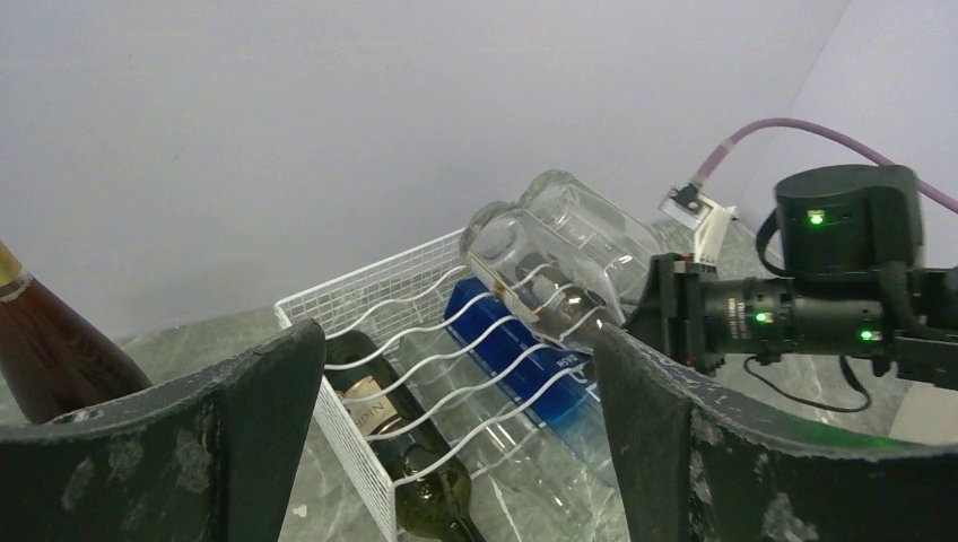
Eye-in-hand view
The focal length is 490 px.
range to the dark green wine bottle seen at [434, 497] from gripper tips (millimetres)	305
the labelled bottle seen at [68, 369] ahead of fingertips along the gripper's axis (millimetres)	68
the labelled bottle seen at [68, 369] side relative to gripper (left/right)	left
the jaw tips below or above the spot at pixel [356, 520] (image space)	above
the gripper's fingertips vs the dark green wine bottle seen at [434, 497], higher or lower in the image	higher
